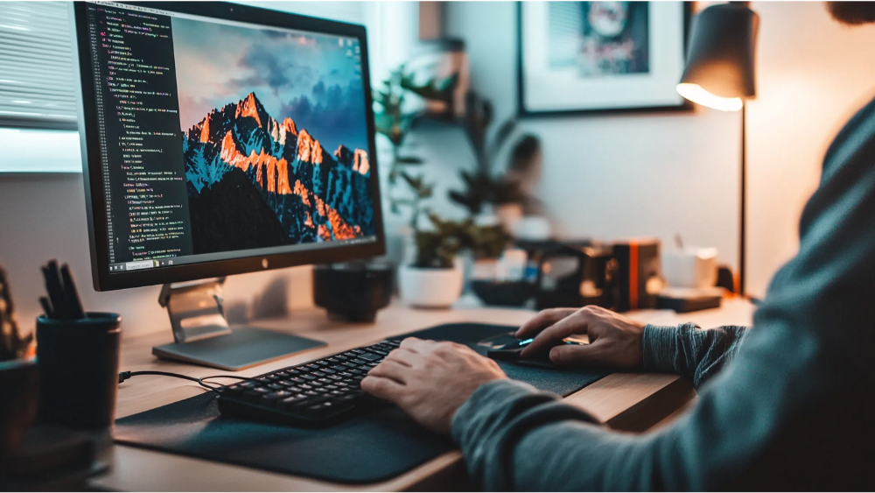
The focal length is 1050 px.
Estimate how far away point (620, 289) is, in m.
1.89
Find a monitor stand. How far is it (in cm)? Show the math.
Pixel: (215, 332)
Opposite edges: (159, 302), (322, 346)
Apparent size = sqrt((322 - 159)**2 + (346 - 302)**2) = 169 px
Real size ~ 23.6 cm
Depth = focal length * real size / apparent size = 1050 * 23.6 / 169 = 146.6 cm
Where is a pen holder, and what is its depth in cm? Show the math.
Pixel: (79, 369)
Opposite edges: (74, 428), (86, 313)
Apparent size = sqrt((86 - 74)**2 + (428 - 313)**2) = 116 px
Real size ~ 11.7 cm
Depth = focal length * real size / apparent size = 1050 * 11.7 / 116 = 105.9 cm
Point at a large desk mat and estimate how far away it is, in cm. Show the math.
Pixel: (335, 443)
Opposite edges: (122, 443), (608, 373)
Apparent size = sqrt((608 - 122)**2 + (443 - 373)**2) = 491 px
Real size ~ 49.1 cm
Depth = focal length * real size / apparent size = 1050 * 49.1 / 491 = 105.0 cm
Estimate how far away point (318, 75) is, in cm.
153.3
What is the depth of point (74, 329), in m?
1.06
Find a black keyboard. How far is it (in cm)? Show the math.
Pixel: (308, 390)
Opposite edges: (219, 411), (397, 346)
Apparent size = sqrt((397 - 219)**2 + (411 - 346)**2) = 189 px
Real size ~ 20.3 cm
Depth = focal length * real size / apparent size = 1050 * 20.3 / 189 = 112.8 cm
